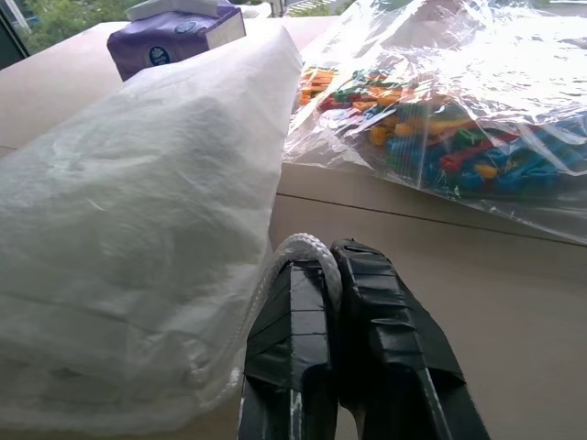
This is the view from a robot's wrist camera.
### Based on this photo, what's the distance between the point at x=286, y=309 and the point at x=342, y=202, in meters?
That's roughly 0.148 meters.

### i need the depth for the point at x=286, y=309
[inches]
The depth is 2.6 inches.

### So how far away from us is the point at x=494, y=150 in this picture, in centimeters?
Close to 16.5 centimeters.

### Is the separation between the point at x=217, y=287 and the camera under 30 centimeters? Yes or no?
Yes

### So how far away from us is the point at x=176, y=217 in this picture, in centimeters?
The camera is 11.4 centimeters from the point at x=176, y=217.

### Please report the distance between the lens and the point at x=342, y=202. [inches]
It's roughly 8.2 inches from the lens.

